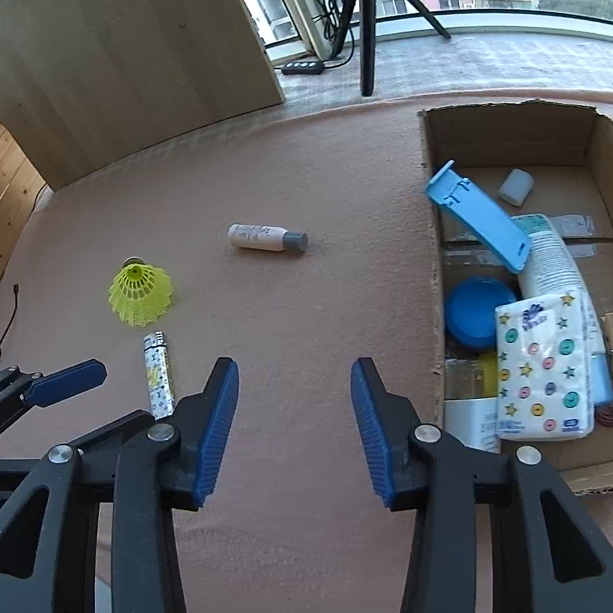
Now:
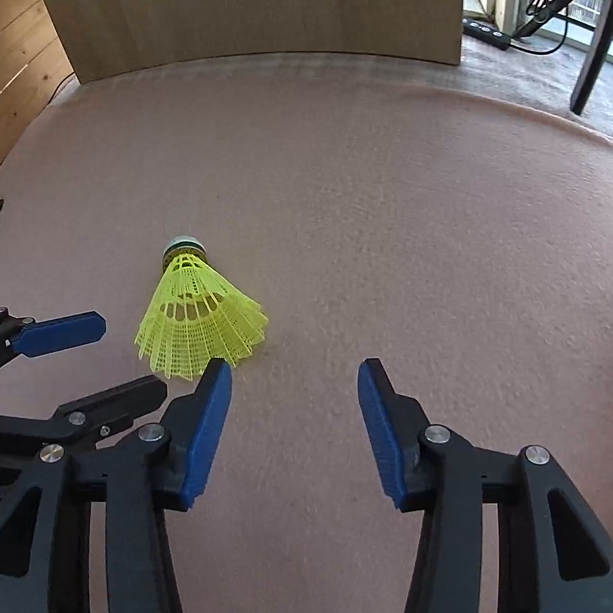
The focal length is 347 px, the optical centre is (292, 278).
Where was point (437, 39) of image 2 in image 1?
[264, 91]
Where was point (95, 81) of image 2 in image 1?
[63, 187]
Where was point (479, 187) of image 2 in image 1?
[281, 177]
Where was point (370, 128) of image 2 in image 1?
[223, 169]
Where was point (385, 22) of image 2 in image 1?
[227, 95]
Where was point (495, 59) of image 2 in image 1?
[310, 84]
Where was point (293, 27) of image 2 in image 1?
[177, 117]
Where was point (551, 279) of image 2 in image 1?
[327, 208]
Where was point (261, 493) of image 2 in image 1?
[183, 372]
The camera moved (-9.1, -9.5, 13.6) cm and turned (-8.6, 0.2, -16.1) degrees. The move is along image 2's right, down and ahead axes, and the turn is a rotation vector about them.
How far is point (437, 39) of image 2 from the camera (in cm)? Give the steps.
In image 1: (264, 91)
Lens distortion: too large to triangulate
Depth by eye ≈ 22.9 cm
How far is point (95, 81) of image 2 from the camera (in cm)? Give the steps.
In image 1: (63, 187)
Lens distortion: too large to triangulate
Depth by eye ≈ 41.2 cm
